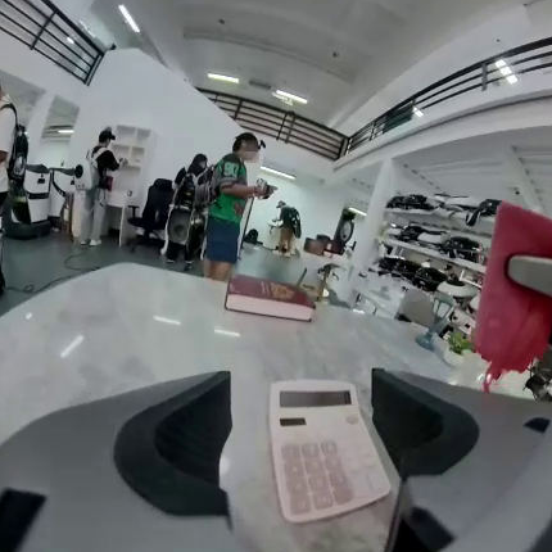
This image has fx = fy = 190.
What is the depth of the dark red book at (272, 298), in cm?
46.4
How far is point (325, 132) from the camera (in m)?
4.280
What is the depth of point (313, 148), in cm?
437.5
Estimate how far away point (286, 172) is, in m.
5.085
